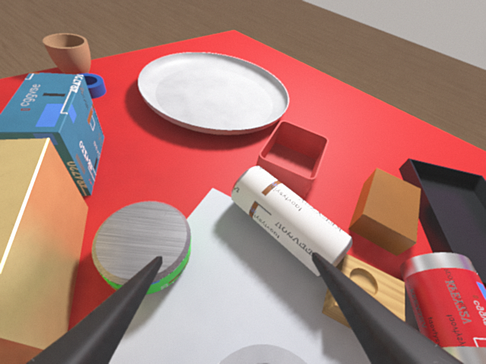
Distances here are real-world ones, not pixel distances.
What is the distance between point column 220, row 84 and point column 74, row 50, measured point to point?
Roughly 9.8 inches.

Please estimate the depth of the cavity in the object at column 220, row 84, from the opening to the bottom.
Roughly 0.9 inches.

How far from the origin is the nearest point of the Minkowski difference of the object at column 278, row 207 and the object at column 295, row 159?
Roughly 0.3 inches.

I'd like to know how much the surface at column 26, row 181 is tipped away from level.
Roughly 1 degree.

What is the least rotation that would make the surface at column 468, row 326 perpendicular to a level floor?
Roughly 54 degrees.

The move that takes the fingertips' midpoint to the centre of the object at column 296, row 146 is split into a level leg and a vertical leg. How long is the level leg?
Roughly 8.1 inches.

